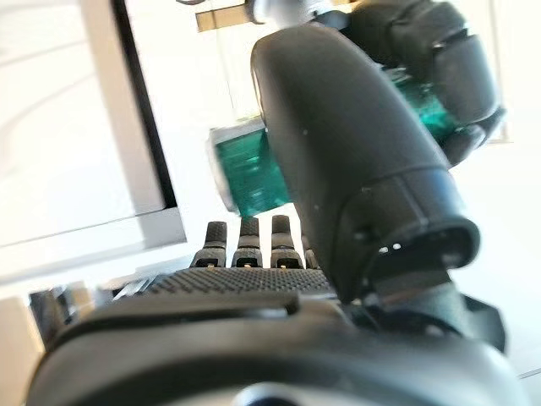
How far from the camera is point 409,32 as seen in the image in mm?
128

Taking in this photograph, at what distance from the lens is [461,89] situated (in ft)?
0.390

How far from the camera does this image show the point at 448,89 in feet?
0.394

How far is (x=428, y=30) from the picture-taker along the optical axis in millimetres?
121

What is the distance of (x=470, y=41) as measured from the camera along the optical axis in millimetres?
114

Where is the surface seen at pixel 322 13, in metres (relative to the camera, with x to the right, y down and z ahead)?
(0.042, -0.143, 0.198)

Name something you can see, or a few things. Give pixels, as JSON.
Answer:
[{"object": "can", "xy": [249, 169]}]

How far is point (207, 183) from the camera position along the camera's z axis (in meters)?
0.347

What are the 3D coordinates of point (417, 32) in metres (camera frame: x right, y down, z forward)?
(0.072, -0.081, 0.124)

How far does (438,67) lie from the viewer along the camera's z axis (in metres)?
0.118

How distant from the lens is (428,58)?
0.120 m
